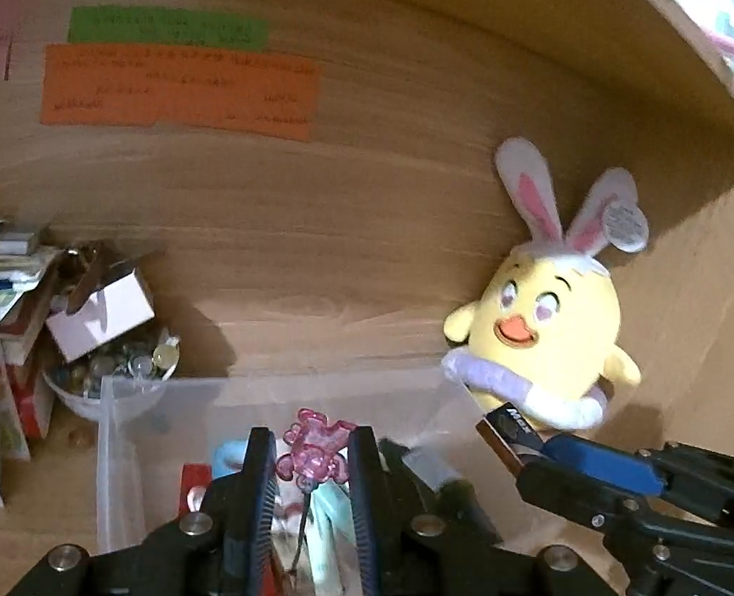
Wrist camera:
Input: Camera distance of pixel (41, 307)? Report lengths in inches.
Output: 9.1
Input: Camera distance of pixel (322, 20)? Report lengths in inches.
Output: 11.0
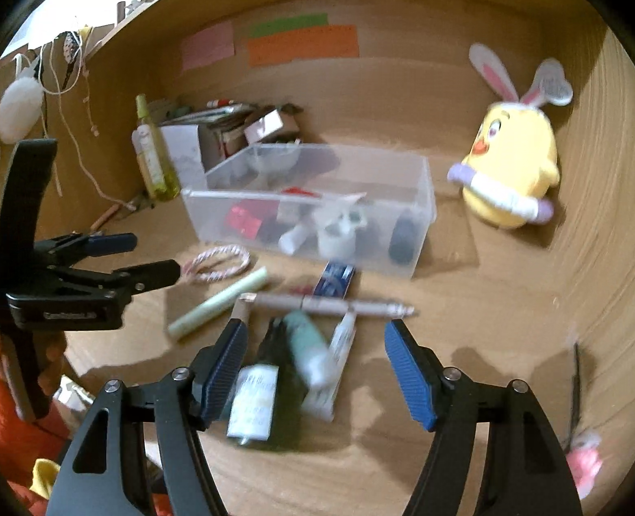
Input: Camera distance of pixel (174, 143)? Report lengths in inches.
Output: 13.9
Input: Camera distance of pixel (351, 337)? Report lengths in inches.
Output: 7.0
